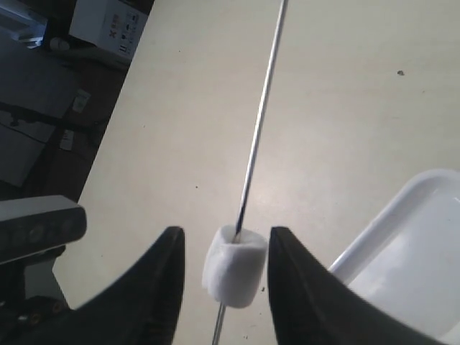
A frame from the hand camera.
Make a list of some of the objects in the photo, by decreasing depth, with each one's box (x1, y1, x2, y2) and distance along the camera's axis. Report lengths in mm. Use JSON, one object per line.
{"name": "white cardboard box", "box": [69, 0, 147, 64], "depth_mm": 1500}
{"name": "white plastic tray", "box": [330, 170, 460, 345], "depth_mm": 285}

